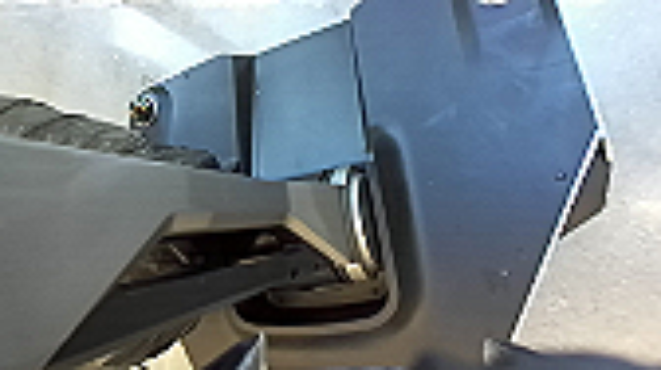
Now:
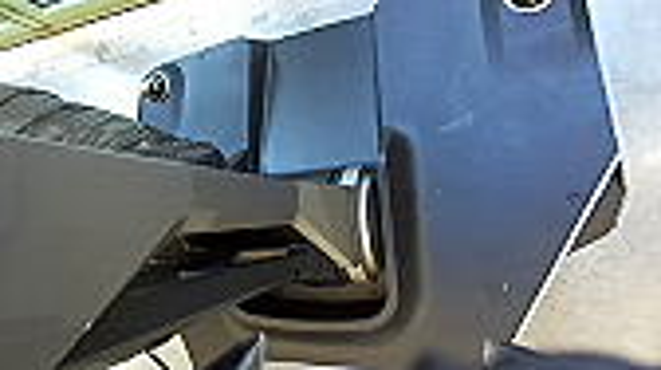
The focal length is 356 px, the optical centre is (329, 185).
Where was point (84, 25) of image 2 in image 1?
out of view
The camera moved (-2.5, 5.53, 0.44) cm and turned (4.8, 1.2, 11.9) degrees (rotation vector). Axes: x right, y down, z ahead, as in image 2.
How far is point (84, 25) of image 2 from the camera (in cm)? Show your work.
Match in image 1: out of view, so can't triangulate
Estimated depth ≈ 115.0 cm
